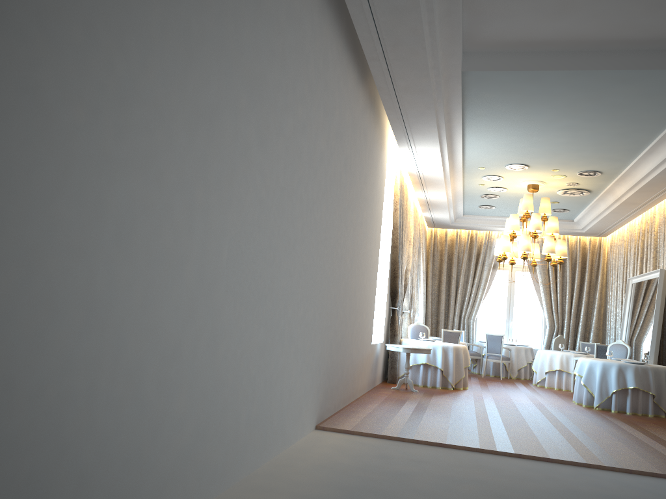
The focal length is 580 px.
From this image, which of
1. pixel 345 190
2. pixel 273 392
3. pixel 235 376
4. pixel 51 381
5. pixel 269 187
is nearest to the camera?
pixel 51 381

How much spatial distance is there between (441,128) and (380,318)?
3.95 m

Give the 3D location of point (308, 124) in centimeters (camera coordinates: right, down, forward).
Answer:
(-22, -112, 517)

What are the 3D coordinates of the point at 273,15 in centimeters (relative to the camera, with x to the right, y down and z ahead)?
(-43, -168, 414)

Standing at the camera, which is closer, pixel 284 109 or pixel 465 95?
pixel 284 109

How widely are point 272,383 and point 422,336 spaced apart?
752cm

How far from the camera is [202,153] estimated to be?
320cm

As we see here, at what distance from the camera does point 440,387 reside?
1082cm

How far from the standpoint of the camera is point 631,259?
13.9 meters

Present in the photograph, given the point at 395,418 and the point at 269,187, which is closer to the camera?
the point at 269,187

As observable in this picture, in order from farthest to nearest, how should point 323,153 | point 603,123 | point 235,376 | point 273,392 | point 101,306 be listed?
point 603,123
point 323,153
point 273,392
point 235,376
point 101,306

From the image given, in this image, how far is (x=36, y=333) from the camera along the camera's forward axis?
205cm

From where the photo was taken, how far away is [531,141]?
952cm

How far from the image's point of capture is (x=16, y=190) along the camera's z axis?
75.4 inches

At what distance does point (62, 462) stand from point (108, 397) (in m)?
0.33

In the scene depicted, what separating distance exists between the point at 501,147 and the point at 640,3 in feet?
13.9

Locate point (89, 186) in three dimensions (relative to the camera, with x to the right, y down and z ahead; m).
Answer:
(-0.96, -0.25, 2.28)

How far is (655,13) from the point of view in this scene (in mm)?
5924

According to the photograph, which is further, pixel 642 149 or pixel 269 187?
pixel 642 149

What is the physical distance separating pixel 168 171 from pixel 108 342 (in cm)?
89

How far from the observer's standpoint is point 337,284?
22.2 ft

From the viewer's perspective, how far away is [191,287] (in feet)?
10.4

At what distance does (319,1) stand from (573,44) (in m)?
3.26
